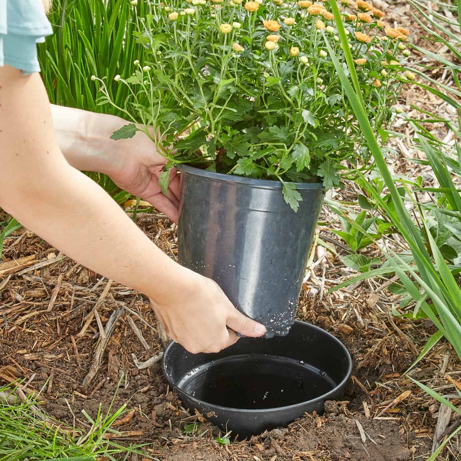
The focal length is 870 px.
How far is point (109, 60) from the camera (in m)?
1.340
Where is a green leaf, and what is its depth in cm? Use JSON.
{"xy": [292, 196], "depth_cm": 98.7}
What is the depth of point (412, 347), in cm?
123.1
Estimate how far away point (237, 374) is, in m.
1.291
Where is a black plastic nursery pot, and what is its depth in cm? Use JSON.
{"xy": [261, 378], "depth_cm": 128.0}
